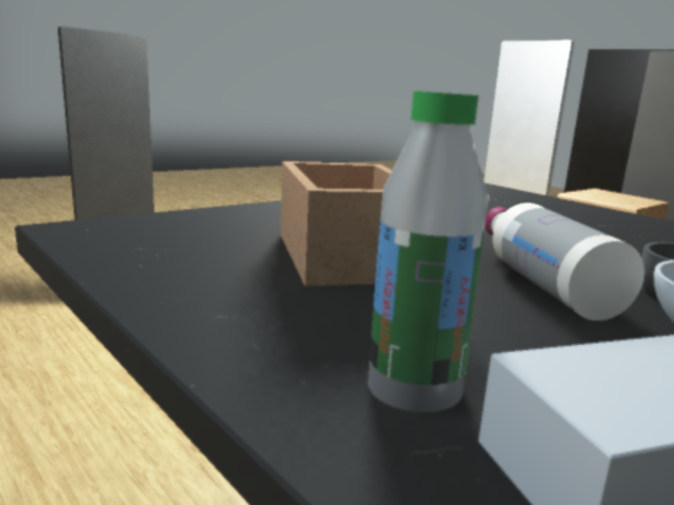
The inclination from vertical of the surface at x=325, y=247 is 0 degrees.
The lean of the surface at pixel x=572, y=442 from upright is 0 degrees.
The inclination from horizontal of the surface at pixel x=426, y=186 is 68 degrees.
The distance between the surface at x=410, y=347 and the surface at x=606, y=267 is 20 cm.
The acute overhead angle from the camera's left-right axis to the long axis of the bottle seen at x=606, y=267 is 80 degrees.
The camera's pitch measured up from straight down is 73 degrees.
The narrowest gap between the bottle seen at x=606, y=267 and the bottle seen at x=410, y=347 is 13 cm.
